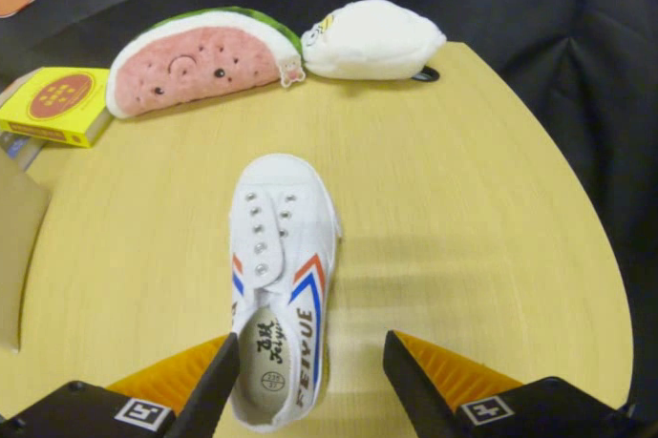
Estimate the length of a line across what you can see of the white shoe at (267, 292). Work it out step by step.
Real size ≈ 5.7 cm
Opposite edges: (232, 292), (327, 292)
Apparent size = 327 - 232 = 95 px
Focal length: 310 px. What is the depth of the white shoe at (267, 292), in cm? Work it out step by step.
Depth = focal length · real size / apparent size = 310 · 5.7 / 95 = 18.6 cm
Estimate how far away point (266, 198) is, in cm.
21.5
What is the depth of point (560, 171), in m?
0.276
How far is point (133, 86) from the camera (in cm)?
33.9
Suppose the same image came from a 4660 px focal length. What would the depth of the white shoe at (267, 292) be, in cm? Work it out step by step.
Depth = focal length · real size / apparent size = 4660 · 5.7 / 95 = 279.6 cm
